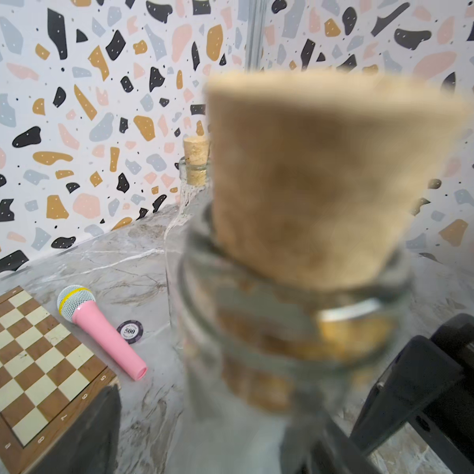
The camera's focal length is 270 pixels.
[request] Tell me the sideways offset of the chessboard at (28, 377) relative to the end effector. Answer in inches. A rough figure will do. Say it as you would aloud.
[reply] Eight inches left.
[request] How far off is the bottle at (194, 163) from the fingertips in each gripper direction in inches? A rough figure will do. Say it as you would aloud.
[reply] Zero inches left, two inches up, seven inches forward.
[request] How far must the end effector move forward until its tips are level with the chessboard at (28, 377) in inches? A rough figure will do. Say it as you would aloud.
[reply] Six inches.
